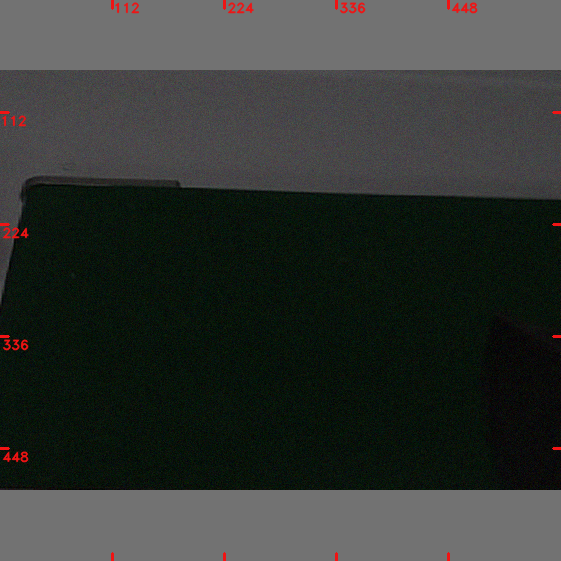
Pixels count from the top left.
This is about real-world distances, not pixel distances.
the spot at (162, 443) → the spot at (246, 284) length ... 8.3 centimeters
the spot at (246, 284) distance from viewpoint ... 34.7 centimeters
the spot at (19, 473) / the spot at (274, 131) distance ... 28.6 centimeters
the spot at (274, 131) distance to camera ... 49.5 centimeters
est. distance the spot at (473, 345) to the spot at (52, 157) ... 27.9 centimeters
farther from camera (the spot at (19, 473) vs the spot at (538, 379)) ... the spot at (19, 473)
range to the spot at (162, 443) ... 30.1 centimeters
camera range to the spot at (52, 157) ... 46.3 centimeters
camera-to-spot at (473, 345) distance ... 34.2 centimeters
